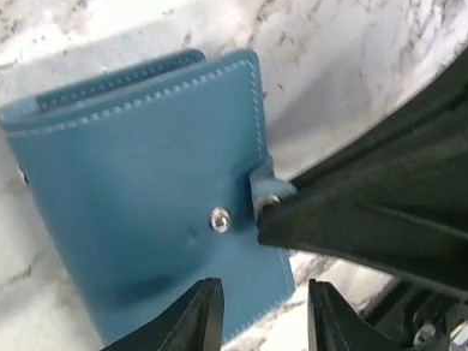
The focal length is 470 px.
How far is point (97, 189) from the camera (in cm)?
13.1
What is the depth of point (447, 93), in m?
0.14
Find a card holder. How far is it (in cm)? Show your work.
Pixel: (144, 160)
Edges: (53, 241), (272, 174)
Size in the image = sqrt((272 - 53)^2 + (241 - 174)^2) = 229 px
True size ≈ 7.3 cm
Distance from the camera = focal length * true size / size in the image = 470 * 7.3 / 229 = 15.0 cm
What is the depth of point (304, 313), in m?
0.27
